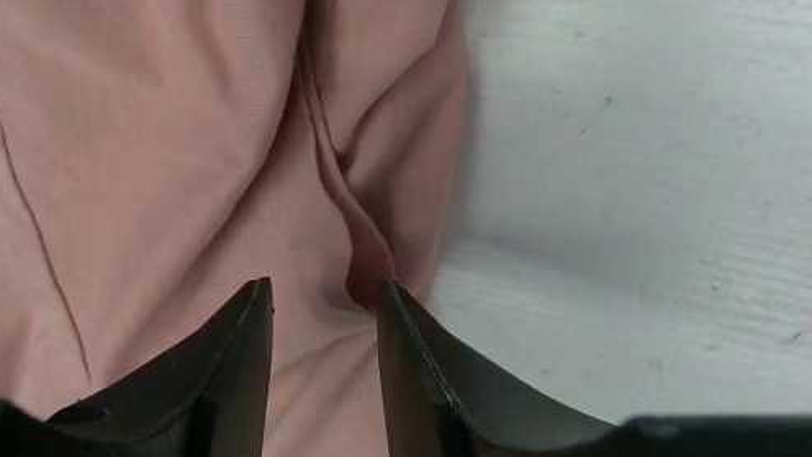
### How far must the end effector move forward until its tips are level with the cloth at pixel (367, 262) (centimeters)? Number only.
1.6

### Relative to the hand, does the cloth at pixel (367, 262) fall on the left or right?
right

